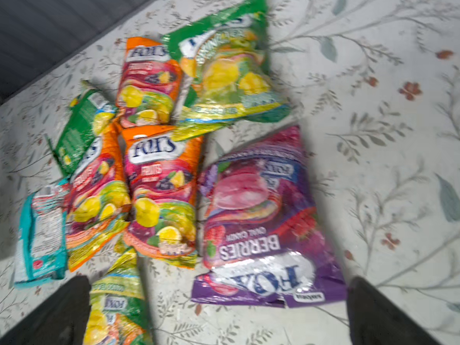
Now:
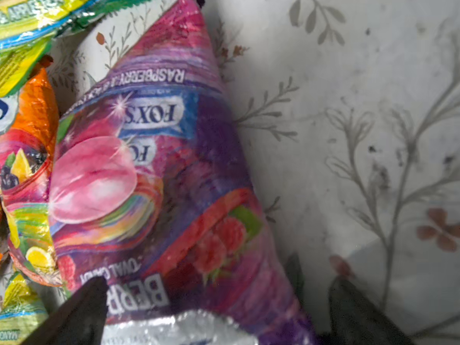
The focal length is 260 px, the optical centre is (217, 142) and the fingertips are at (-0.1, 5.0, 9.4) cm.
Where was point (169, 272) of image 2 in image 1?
[281, 234]
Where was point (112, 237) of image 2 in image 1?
[252, 217]
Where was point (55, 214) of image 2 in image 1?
[218, 204]
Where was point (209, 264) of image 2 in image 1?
[300, 232]
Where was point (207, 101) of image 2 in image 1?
[302, 170]
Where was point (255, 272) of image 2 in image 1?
[318, 240]
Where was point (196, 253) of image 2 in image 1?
[295, 227]
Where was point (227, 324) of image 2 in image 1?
[305, 258]
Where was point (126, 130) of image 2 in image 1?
[264, 173]
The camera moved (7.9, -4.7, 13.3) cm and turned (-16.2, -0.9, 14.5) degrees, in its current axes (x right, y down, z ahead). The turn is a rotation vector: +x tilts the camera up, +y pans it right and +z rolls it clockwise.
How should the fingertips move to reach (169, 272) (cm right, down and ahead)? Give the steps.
Same point in image 1: (281, 234)
Lens distortion: small
Corrected for the turn = (281, 234) rotated by (16.2, 0.9, -14.5) degrees = (293, 140)
Parallax in y = 140 - 272 = -132 px
Pixels from centre = 140 - 142 = -2 px
Depth = (focal length × move down - pixels from centre × move ahead) / parallax = (260 × (-4.7) - (-2) × 13.3) / (-132) = (-1222 - (-26.6)) / (-132) = -1195.4 / (-132) = 9.1 cm
Right of the camera ≈ -1.7 cm
Down from the camera ≈ 4.2 cm
From the fingertips = (right, down, depth) - fingertips = (-1.7, 4.2, 9.1) - (-0.1, 5.0, 9.4) = (-1.6, -0.8, -0.3) cm
Would closing now pinch that exact spot? yes
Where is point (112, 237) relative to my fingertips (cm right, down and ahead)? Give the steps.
Same point in image 1: (252, 217)
Lens distortion: small
Corrected for the turn = (252, 217) rotated by (16.2, 0.9, -14.5) degrees = (263, 131)
Parallax in x = 263 - 112 = 151 px
Pixels from centre = 263 - 217 = 46 px
Depth = (focal length × move right - pixels from centre × move ahead) / parallax = (260 × 7.9 - 46 × 13.3) / 151 = (2054 - 611.8) / 151 = 1442.2 / 151 = 9.6 cm
Right of the camera ≈ -3.9 cm
Down from the camera ≈ 3.3 cm
From the fingertips = (right, down, depth) - fingertips = (-3.9, 3.3, 9.6) - (-0.1, 5.0, 9.4) = (-3.8, -1.7, 0.2) cm
Would closing now pinch that exact spot? maybe
